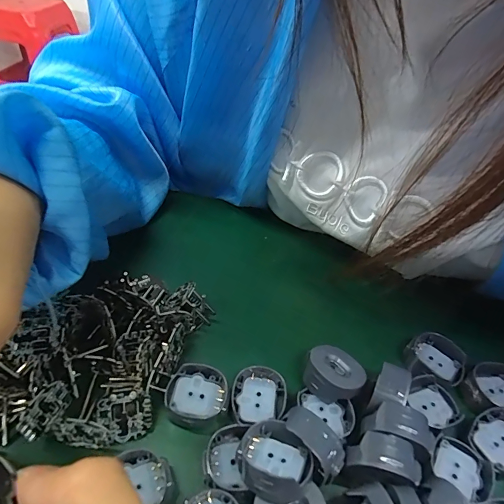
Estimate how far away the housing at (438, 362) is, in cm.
19.7
